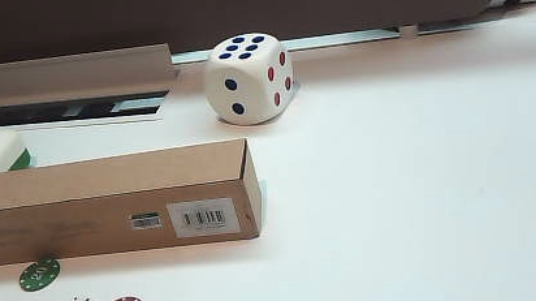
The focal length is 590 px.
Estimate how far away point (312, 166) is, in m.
0.598
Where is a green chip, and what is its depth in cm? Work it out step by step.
Location: (40, 272)
Opposite edges: (20, 284), (59, 264)
Size in pixels = √((59 − 20)² + (284 − 264)²) = 44 px
Real size ≈ 3.9 cm
Depth = focal length × real size / size in pixels = 590 × 3.9 / 44 = 52.3 cm
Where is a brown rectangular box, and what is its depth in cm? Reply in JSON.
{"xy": [191, 194], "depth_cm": 51.2}
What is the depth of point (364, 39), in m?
0.802
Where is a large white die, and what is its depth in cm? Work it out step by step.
Location: (249, 73)
Opposite edges: (241, 34), (256, 123)
Size in pixels = √((256 − 241)² + (123 − 34)²) = 90 px
Real size ≈ 10.8 cm
Depth = focal length × real size / size in pixels = 590 × 10.8 / 90 = 70.8 cm
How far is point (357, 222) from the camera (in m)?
0.517
